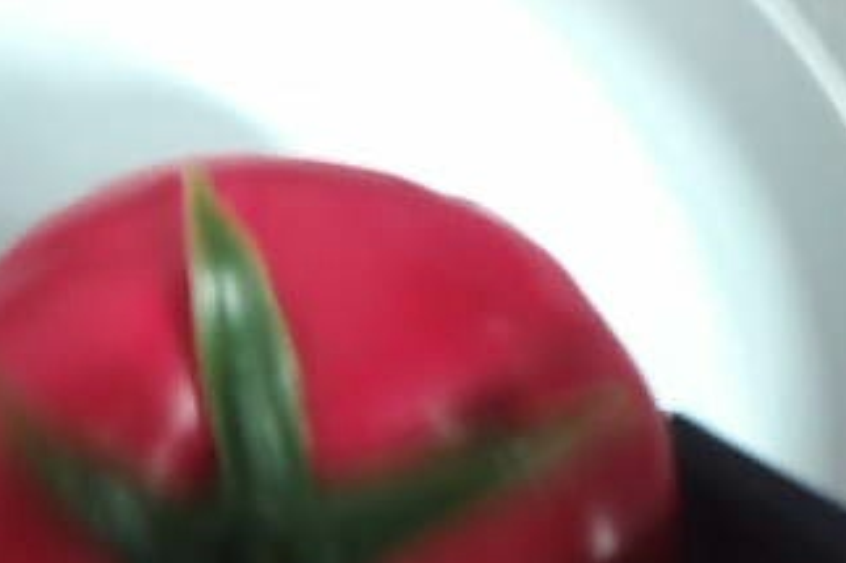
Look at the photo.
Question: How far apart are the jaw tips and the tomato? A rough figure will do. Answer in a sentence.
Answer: The tomato is 3 cm away.

